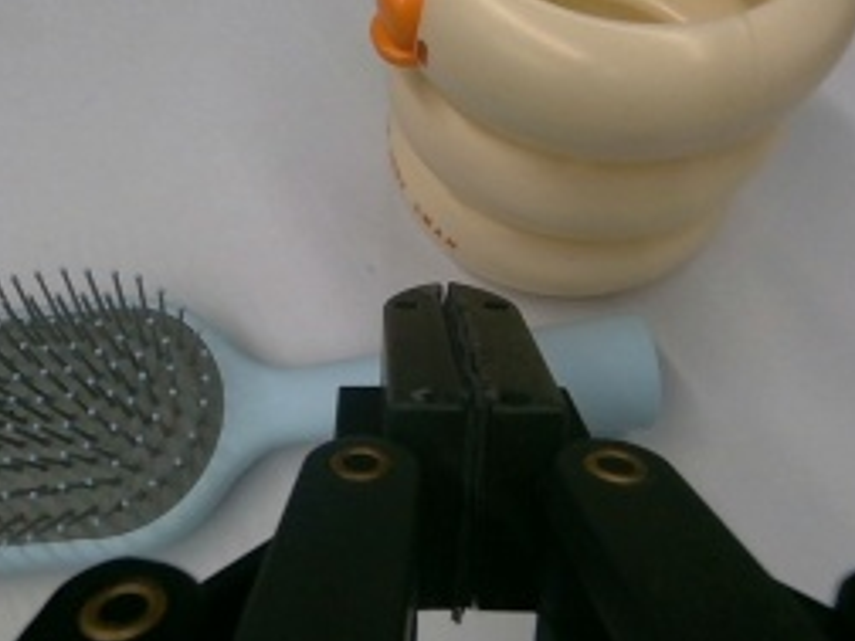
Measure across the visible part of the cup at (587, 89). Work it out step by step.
Real span ≈ 9.0 cm
Edge pixels: (391, 89), (812, 89)
Apparent span = 812 - 391 = 421 px
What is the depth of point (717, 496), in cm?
19.2
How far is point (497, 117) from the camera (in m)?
0.15
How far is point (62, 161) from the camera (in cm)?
25.0
